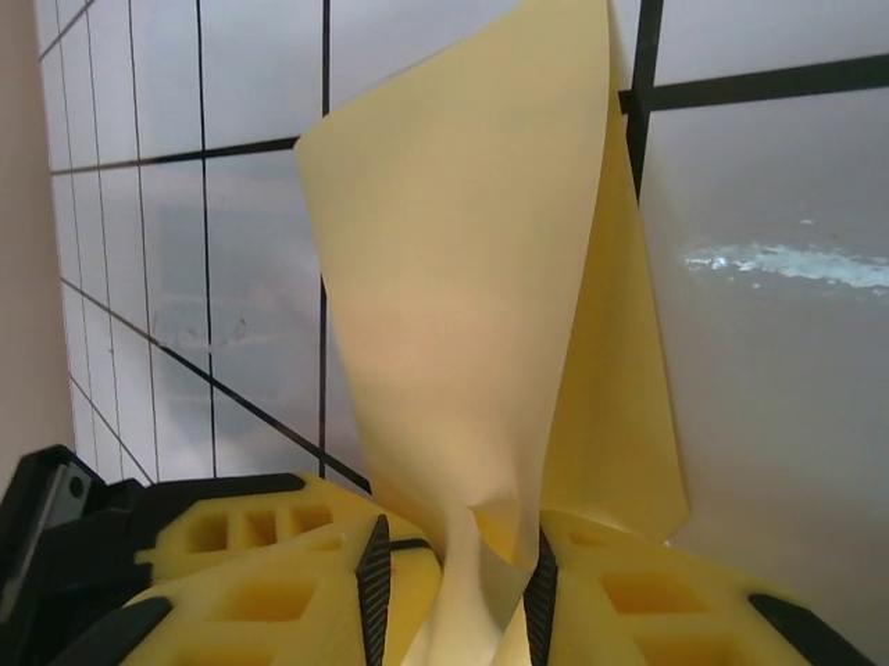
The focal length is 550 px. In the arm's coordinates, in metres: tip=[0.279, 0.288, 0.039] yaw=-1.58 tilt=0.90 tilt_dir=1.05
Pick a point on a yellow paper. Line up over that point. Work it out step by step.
Yellow paper: at (452, 181)
Where the gripper would land: (551, 501)
Error right in the picture ≈ -0.024 m
Error up in the picture ≈ 0.067 m
Picture right, in the arm's axes = (cos(yaw), sin(yaw)) = (cos(-1.58), sin(-1.58)) = (-0.009, -1.000)
Picture up, in the arm's axes = (-sin(yaw), cos(yaw)) = (1.000, -0.009)
Move = error right * picture right + error up * picture up = -0.024 * (-0.009, -1.000) + 0.067 * (1.000, -0.009) = (0.067, 0.023) m
Target = tip + move = (0.279, 0.288) + (0.067, 0.023) = (0.346, 0.311) m
Distance to move = sqrt(0.067^2 + 0.023^2) = 0.071 m
Lined up already (within 0.02 m)? 0.071 >= 0.02, so no
